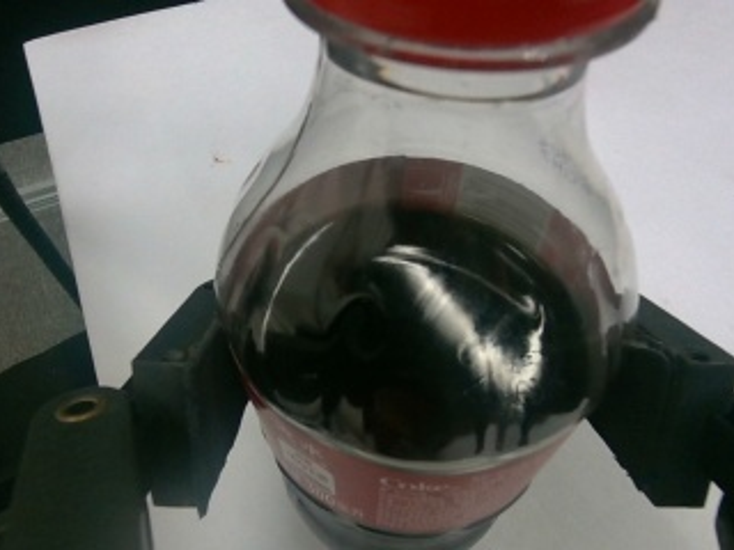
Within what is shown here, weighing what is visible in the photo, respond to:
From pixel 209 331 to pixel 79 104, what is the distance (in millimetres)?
297

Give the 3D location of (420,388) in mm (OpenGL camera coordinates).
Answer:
(7, -15, -67)

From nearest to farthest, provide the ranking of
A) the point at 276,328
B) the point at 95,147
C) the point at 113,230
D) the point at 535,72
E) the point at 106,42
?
the point at 535,72, the point at 276,328, the point at 113,230, the point at 95,147, the point at 106,42

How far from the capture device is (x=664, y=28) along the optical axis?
1.161ft

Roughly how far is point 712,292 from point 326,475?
20.9cm

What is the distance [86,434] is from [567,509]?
0.15 metres

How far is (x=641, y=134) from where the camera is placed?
0.924ft

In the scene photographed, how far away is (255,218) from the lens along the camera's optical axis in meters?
0.08

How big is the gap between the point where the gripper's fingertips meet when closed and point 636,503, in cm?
11.9

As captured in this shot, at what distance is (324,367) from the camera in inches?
2.74

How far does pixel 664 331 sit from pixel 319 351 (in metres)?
0.06

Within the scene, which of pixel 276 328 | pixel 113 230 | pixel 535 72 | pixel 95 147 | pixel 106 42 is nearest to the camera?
pixel 535 72

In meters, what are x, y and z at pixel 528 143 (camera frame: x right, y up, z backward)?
(0.020, 0.017, -0.063)

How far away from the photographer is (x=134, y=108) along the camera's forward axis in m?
0.30

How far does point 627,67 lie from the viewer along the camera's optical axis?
1.062 feet

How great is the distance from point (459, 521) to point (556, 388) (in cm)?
3.1

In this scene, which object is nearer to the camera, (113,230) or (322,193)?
(322,193)

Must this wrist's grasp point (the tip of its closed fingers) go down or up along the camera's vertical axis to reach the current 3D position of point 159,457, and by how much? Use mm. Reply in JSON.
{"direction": "down", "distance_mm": 21}

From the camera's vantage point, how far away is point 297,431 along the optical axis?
0.240 feet

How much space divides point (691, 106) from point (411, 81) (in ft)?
1.05

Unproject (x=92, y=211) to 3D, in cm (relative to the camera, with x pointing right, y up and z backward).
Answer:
(-13.9, 3.2, -25.0)

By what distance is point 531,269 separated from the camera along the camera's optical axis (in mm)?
68

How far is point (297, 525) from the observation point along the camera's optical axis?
0.16 metres

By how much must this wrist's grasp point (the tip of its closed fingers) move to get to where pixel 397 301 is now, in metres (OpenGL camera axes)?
(-0.003, 0.003, 0.045)

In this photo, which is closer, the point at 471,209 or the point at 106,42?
the point at 471,209

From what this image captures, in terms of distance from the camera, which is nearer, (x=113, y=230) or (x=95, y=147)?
(x=113, y=230)

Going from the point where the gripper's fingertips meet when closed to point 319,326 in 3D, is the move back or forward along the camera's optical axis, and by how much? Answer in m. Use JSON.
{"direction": "back", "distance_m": 0.043}
